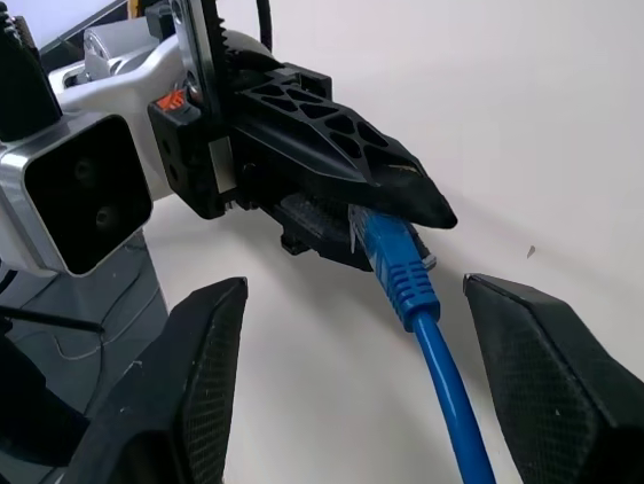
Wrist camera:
Input: please estimate depth for the spot at (293, 229)
[cm] Answer in a sentence.
Output: In this image, the depth of the spot at (293, 229) is roughly 14.9 cm.
Input: Depth estimate for the spot at (398, 372), please. [cm] Answer in a sentence.
Output: The spot at (398, 372) lies at roughly 18.8 cm from the camera.
Input: The spot at (330, 82) or the spot at (471, 267): which one is nearer the camera? Answer in a sentence.
Output: For the spot at (330, 82) versus the spot at (471, 267), closer to the camera is the spot at (330, 82).
Input: Find the real distance, not the image one, between the spot at (209, 94) and the spot at (330, 82). [cm] Reply in plain English.
Output: Straight-line distance, the spot at (209, 94) to the spot at (330, 82): 4.9 cm.
